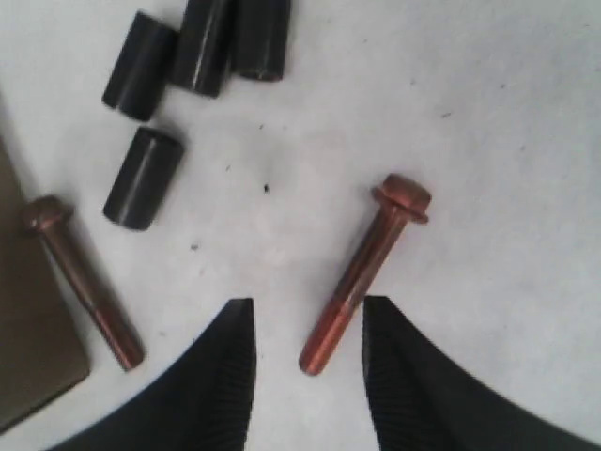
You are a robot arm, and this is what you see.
Comparing the surface at (51, 137) with the surface at (277, 19), the object at greater depth is the surface at (51, 137).
Of the surface at (25, 327) and the surface at (549, 100), the shallower in depth is the surface at (549, 100).
The depth at the copper bolt seen at (362, 276) is 15.2 cm.
The camera sees the surface at (408, 66) at a depth of 15.6 cm.
